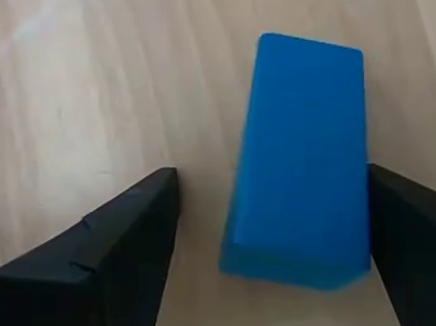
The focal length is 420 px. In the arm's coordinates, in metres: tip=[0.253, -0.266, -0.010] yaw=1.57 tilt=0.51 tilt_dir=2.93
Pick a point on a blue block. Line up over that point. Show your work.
Blue block: pixel (301, 156)
Spot straight below the gripper: (261, 191)
Offset right in the picture ≈ 0.005 m
Offset up in the picture ≈ 0.008 m
Picture right, in the arm's axes = (cos(yaw), sin(yaw)) = (cos(1.57), sin(1.57)) = (0.001, 1.000)
Picture up, in the arm's axes = (-sin(yaw), cos(yaw)) = (-1.000, 0.001)
Move = offset right · picture right + offset up · picture up = 0.005 · (0.001, 1.000) + 0.008 · (-1.000, 0.001) = (-0.008, 0.005) m
Target = tip + move = (0.253, -0.266) + (-0.008, 0.005) = (0.245, -0.261) m
Distance to move = √((-0.008)² + 0.005²) = 0.009 m
Lined up before the move (within 0.02 m)? 0.009 < 0.02, so yes
